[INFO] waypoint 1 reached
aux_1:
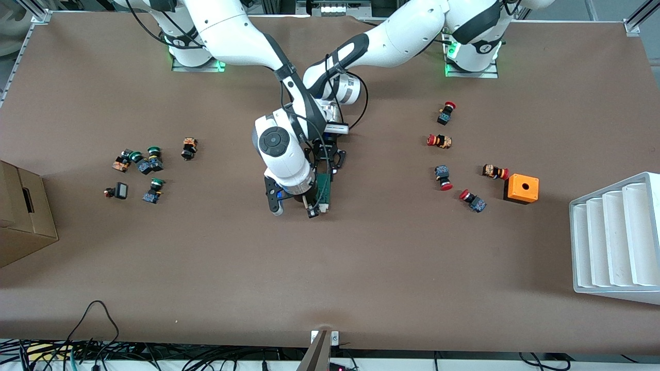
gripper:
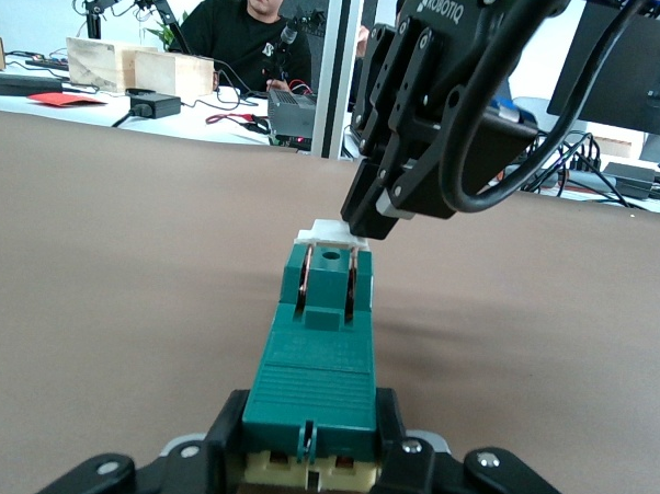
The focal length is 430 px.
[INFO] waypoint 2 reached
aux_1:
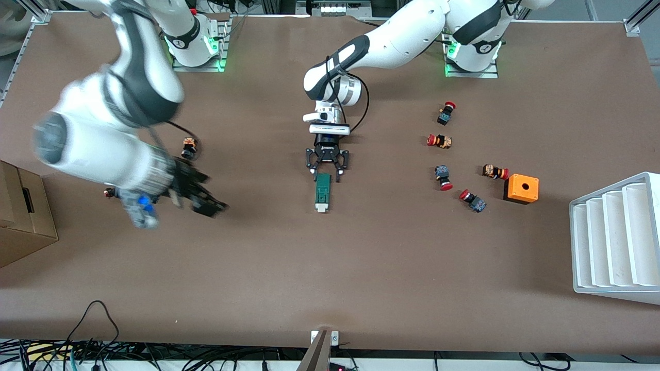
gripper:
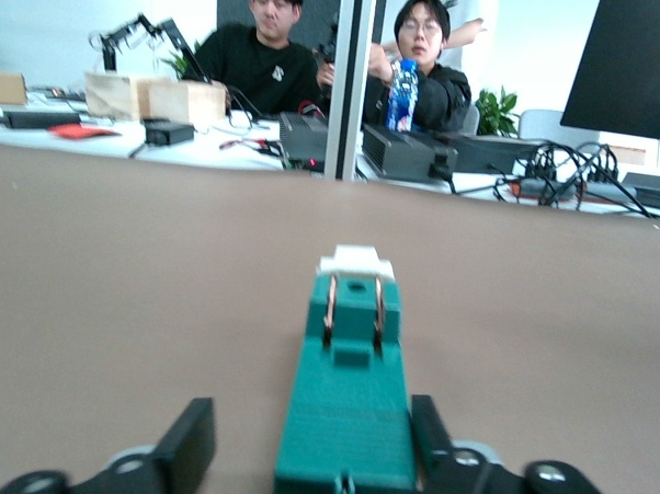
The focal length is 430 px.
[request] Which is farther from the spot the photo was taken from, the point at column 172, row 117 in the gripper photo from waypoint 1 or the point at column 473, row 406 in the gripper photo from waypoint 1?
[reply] point at column 172, row 117 in the gripper photo from waypoint 1
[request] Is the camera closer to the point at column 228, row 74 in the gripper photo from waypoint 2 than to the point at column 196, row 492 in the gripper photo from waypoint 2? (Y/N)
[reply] N
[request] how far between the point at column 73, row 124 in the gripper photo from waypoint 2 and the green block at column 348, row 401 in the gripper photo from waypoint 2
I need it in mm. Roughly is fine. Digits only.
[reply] 840
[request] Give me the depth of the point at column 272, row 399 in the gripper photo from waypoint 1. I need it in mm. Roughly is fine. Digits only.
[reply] 133
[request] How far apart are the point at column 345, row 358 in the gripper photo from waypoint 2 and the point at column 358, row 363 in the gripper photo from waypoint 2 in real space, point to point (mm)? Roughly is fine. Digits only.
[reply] 5
